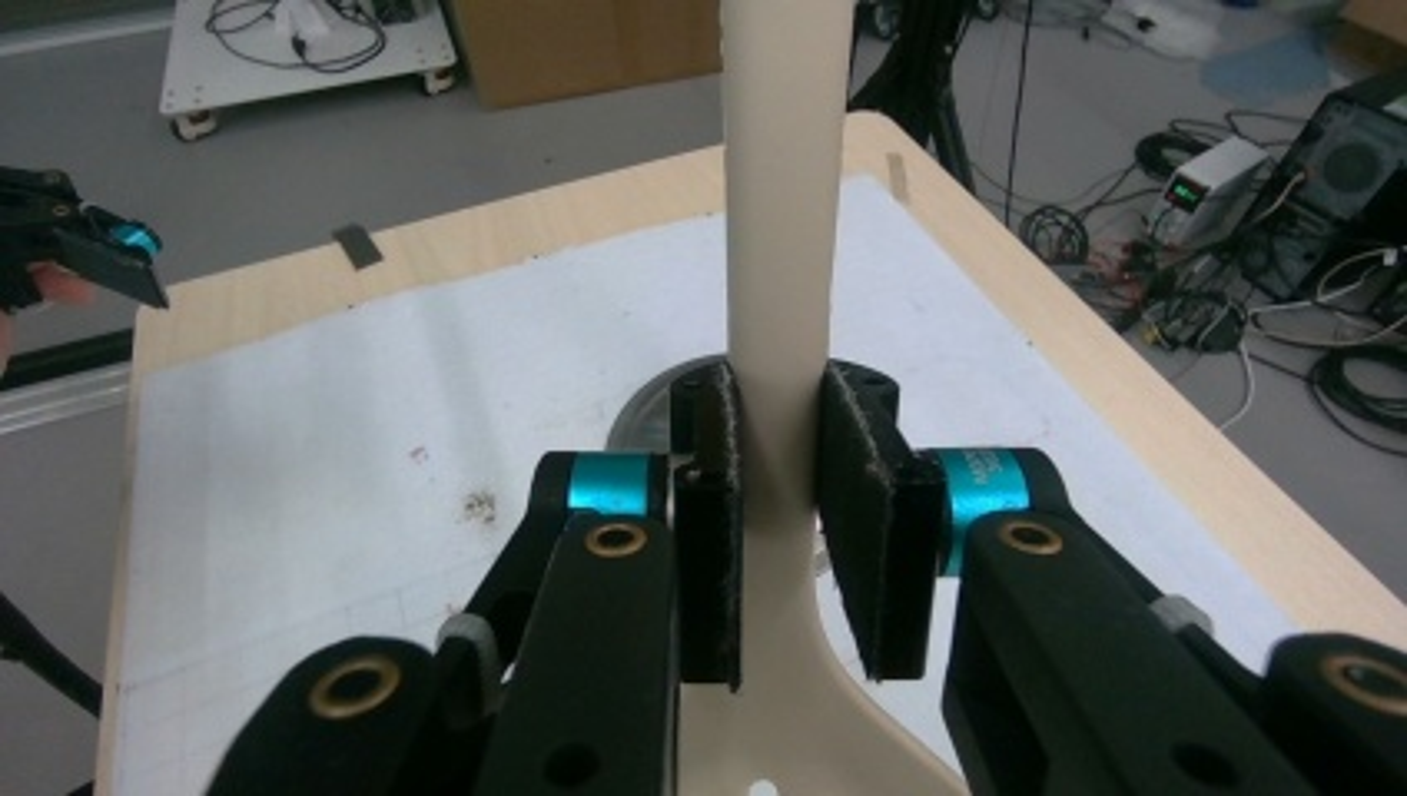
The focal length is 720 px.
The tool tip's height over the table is 23.6 centimetres.
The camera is 32.8 centimetres above the table.
